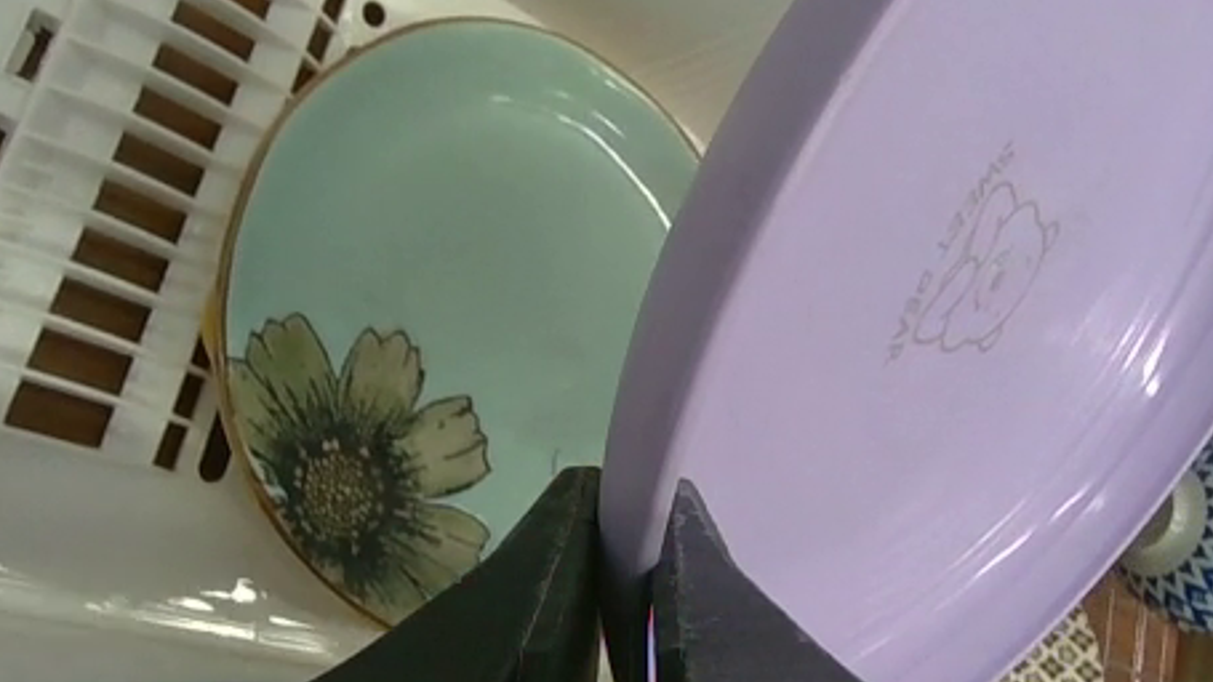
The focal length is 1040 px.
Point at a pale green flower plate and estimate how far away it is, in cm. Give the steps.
Pixel: (459, 203)
Opposite edges: (334, 587), (519, 25)
Size in the image = √((519 − 334)² + (587 − 25)²) = 592 px
Actual size ≈ 17.8 cm
Distance from the camera = focal length × actual size / size in the image = 1040 × 17.8 / 592 = 31.3 cm
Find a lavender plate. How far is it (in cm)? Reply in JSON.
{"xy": [1038, 153], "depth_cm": 17.5}
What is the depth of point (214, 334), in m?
0.27
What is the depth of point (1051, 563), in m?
0.23
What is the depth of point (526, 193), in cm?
34.2
